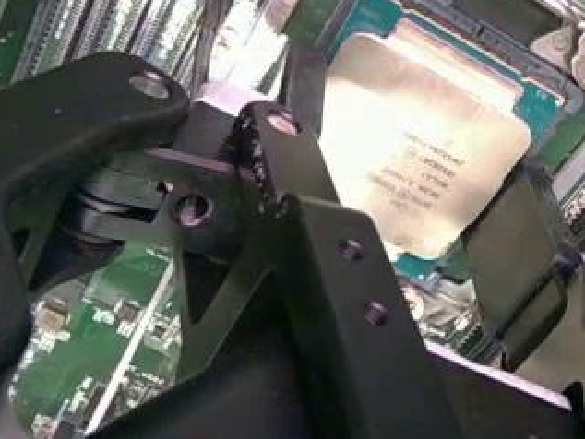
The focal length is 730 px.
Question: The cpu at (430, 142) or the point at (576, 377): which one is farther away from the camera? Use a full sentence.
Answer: As for the cpu at (430, 142) and the point at (576, 377), the farther away is the cpu at (430, 142).

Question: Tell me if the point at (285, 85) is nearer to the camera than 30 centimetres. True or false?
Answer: True

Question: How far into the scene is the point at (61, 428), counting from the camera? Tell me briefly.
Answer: The point at (61, 428) sits 22.2 centimetres from the camera.

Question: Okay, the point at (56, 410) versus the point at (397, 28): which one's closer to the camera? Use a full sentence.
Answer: Between the point at (397, 28) and the point at (56, 410), the nearer to the camera turns out to be the point at (397, 28).

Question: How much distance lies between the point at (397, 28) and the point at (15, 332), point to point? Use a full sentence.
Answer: Measured point to point, the point at (397, 28) and the point at (15, 332) are 9.5 centimetres apart.

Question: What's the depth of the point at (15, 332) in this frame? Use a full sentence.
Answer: The z-distance from the camera to the point at (15, 332) is 6.5 centimetres.

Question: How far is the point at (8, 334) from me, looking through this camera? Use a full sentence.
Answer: The distance from the camera to the point at (8, 334) comes out to 6.5 centimetres.

